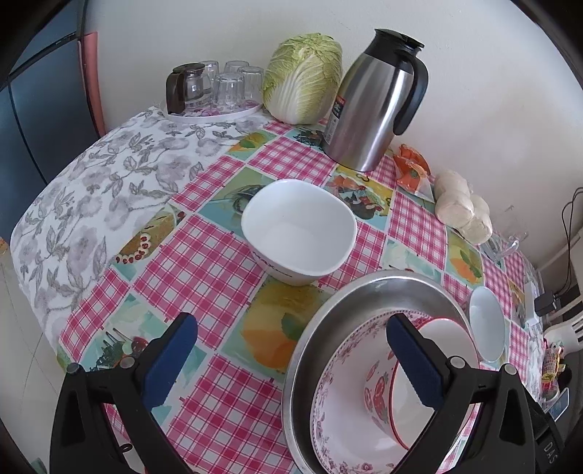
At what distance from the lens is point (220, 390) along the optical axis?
176mm

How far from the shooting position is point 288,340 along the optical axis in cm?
21.6

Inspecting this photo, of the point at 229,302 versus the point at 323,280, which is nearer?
the point at 229,302

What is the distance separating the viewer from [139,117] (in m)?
0.385

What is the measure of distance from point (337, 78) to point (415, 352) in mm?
455

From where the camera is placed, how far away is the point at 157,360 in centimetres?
6.6

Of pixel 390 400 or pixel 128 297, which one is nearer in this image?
pixel 390 400

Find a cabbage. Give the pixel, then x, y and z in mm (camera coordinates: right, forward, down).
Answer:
(302, 76), at (21, 312, -312)

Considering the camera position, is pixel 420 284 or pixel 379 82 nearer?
pixel 420 284

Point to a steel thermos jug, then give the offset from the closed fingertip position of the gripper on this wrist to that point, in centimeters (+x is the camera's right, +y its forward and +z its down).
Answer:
[375,105], offset (13.7, 15.5, -26.7)

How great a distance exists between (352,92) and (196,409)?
1.537 feet

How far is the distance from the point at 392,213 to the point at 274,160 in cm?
21.7

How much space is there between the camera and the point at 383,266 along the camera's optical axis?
0.937 feet

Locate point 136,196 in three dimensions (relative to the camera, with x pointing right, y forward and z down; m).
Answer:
(-0.230, 0.269, -0.081)

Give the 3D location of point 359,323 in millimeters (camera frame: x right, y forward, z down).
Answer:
(60, 183, 64)

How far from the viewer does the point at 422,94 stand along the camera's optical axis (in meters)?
0.211

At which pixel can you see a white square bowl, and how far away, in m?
(298, 233), 0.284 m

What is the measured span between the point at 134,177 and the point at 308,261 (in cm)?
30.7

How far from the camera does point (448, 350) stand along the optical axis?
0.154 metres

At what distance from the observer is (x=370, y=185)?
375mm
